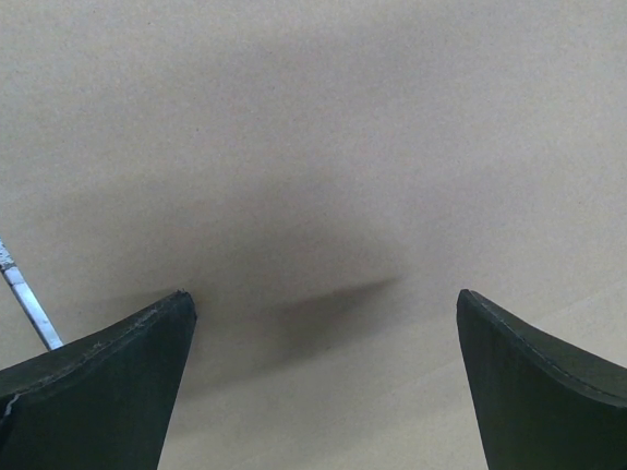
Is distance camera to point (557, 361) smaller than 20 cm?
yes
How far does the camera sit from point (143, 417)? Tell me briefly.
About 11.5 cm.
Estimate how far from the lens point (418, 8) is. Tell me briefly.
15.0 cm, roughly.
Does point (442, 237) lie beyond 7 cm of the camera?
yes
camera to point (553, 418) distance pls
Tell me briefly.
Roughly 7.9 cm from the viewpoint.
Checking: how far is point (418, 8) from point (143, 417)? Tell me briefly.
~14.3 cm
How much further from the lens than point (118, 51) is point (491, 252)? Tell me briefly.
Point (491, 252) is 4.1 cm farther back.
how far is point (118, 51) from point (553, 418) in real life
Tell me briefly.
Around 13.9 cm.
